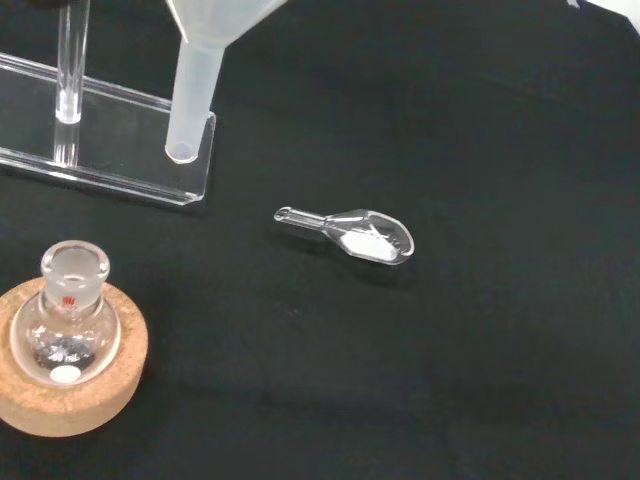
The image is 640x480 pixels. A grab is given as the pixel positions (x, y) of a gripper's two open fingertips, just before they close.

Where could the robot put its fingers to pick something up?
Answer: [[361, 206], [362, 272]]

